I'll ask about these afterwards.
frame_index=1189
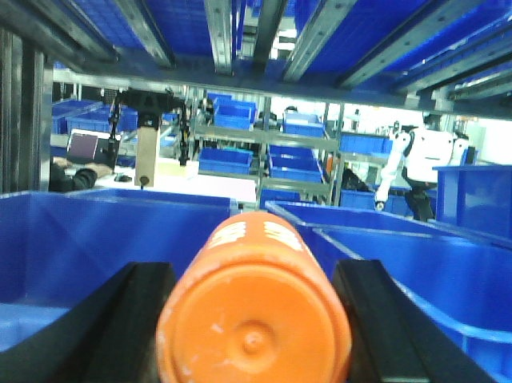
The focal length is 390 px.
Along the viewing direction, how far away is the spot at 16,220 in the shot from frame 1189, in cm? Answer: Its depth is about 58.7 cm.
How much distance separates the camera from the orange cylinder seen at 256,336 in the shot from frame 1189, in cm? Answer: About 8.6 cm.
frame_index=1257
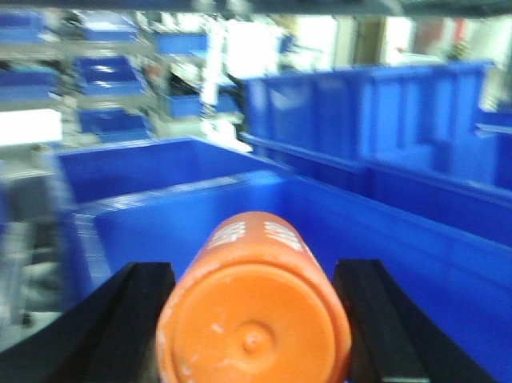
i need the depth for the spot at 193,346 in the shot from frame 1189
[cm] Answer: Maybe 8.6 cm.
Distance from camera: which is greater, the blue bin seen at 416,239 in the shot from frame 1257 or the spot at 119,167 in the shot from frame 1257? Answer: The spot at 119,167 in the shot from frame 1257 is further away.
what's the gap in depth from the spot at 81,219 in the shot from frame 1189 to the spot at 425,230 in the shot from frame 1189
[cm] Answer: About 26.2 cm further away.
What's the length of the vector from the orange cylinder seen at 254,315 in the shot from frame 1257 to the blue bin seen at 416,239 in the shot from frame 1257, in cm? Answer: Somewhere around 37.3 cm.
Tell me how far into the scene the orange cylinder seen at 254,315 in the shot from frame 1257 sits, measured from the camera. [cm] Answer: 9.2 cm or so.
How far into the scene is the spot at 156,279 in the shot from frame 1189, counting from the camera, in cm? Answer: 10.8 cm from the camera.
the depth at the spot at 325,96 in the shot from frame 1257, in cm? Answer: Close to 72.6 cm.
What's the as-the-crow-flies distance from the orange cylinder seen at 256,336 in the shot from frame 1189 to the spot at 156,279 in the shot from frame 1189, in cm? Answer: I'd say 3.5 cm.
